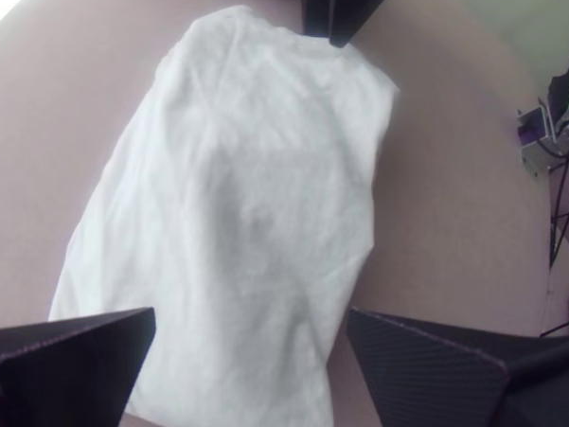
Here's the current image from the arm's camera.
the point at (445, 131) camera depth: 33 cm
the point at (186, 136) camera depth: 16 cm
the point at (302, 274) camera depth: 16 cm
